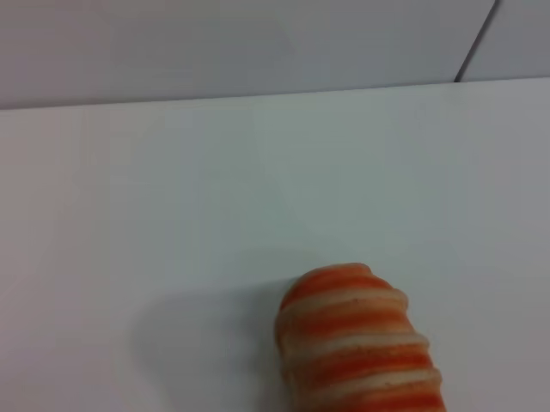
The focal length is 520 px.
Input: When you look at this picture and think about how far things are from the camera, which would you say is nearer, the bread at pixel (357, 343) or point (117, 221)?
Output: the bread at pixel (357, 343)
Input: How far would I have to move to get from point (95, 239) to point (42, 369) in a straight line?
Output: 7.3 centimetres
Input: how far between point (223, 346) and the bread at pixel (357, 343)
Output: 7.8 centimetres
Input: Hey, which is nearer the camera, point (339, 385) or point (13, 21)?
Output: point (339, 385)
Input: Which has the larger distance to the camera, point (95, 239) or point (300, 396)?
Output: point (95, 239)
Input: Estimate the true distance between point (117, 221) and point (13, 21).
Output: 12.2 centimetres
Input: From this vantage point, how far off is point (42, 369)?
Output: 25.2 centimetres
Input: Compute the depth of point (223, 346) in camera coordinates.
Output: 26.4 centimetres
